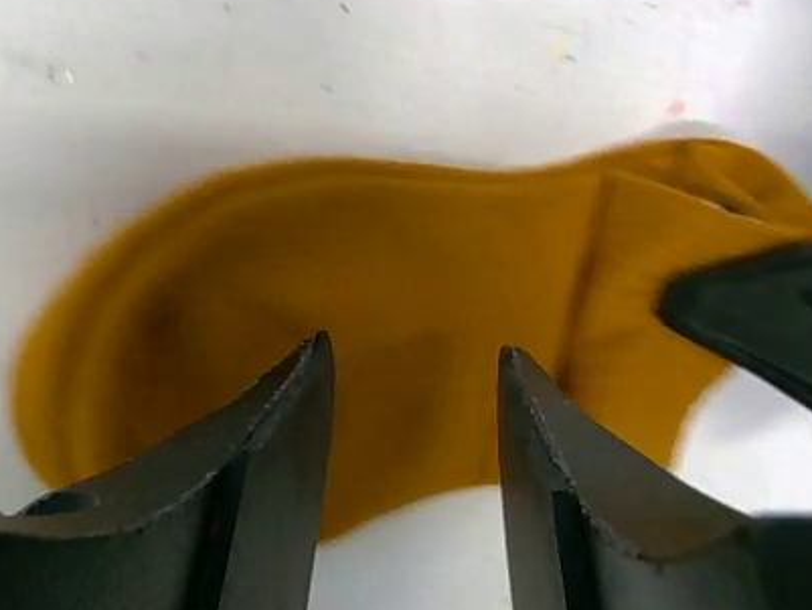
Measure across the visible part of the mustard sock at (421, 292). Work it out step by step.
Actual size ≈ 8.1 cm
Edges: (414, 165), (432, 492)
Size in pixels = √((432 − 414)² + (492 − 165)²) = 327 px
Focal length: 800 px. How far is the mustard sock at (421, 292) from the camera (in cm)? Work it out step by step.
Distance from the camera = focal length × actual size / size in pixels = 800 × 8.1 / 327 = 19.8 cm
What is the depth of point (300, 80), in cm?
16.5
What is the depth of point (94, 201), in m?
0.146
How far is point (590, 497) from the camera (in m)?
0.078
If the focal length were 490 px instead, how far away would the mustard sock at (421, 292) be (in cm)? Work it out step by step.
Distance from the camera = focal length × actual size / size in pixels = 490 × 8.1 / 327 = 12.1 cm
